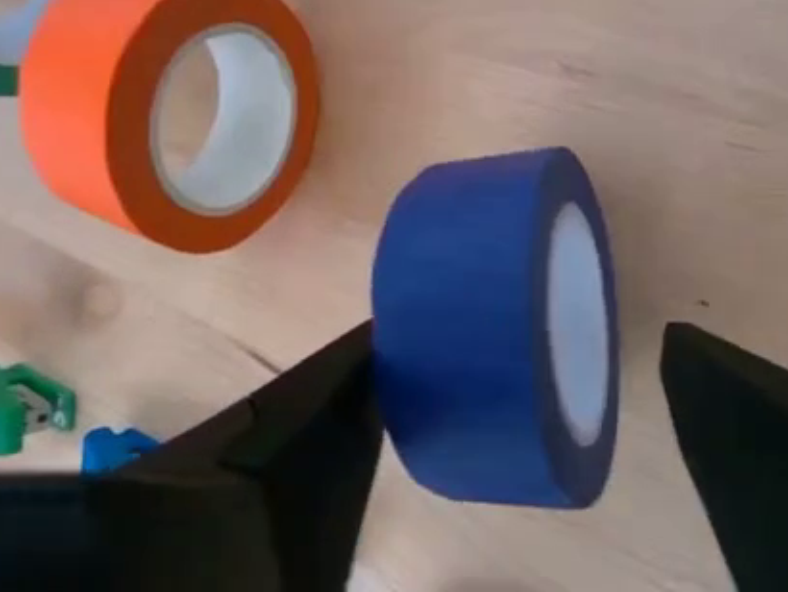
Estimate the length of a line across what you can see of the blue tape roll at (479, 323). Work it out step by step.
Physical span ≈ 5.3 cm
Edges: (488, 157), (503, 502)
Apparent span = √((503 − 488)² + (502 − 157)²) = 345 px
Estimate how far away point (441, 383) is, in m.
0.085
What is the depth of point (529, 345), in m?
0.080
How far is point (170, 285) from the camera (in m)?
0.192
